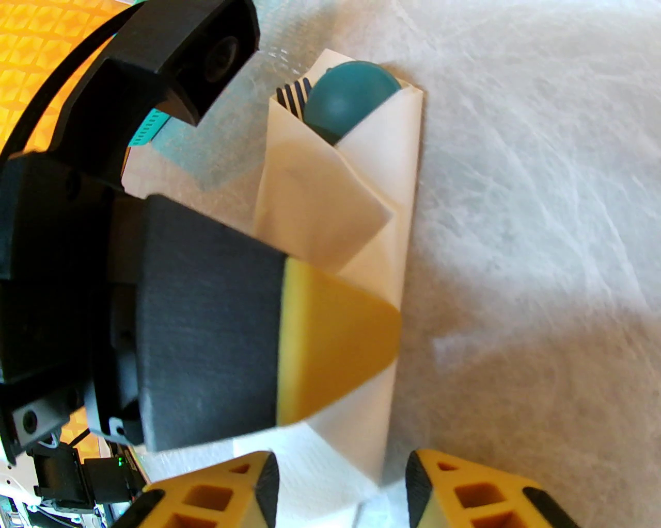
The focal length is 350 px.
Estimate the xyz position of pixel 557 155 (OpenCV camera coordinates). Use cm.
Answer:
(6.1, -3.5, 7.5)

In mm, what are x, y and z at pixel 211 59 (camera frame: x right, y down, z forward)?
(-40, -72, 87)

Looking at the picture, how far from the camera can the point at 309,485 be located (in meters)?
0.124

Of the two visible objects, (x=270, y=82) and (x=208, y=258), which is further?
(x=270, y=82)

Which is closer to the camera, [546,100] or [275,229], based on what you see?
[546,100]

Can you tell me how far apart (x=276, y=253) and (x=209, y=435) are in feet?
0.135

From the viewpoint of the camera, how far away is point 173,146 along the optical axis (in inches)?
11.16

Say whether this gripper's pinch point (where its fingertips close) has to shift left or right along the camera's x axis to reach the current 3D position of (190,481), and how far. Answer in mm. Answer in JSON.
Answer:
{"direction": "left", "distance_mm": 36}

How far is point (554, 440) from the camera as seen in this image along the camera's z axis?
6.9 centimetres

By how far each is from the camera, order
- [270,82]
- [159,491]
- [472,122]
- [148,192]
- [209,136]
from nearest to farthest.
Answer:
1. [159,491]
2. [472,122]
3. [270,82]
4. [209,136]
5. [148,192]

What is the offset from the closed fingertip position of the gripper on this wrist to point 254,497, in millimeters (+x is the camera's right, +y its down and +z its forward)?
(-20, -2, -26)

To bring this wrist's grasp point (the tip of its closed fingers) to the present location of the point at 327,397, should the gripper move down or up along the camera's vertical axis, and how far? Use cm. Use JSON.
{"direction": "up", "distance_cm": 2.4}

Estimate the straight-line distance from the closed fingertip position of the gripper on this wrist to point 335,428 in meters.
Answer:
0.012

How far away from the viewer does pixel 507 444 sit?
78mm

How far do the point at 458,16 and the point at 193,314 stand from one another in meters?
0.139

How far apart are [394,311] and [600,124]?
3.17 inches

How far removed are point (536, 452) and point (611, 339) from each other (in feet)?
0.115

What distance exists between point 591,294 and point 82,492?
0.441 m

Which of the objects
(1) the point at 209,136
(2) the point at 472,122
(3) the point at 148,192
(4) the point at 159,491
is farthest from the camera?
(3) the point at 148,192

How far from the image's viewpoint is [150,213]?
0.205ft

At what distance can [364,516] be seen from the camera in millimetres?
105

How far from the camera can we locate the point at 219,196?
196mm

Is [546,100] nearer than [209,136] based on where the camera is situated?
Yes

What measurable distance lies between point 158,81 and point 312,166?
6.0 cm

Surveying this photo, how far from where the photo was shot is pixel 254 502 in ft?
0.206

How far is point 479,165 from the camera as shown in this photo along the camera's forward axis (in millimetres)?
92

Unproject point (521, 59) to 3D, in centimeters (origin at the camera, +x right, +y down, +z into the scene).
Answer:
(6.0, -7.3, 8.1)
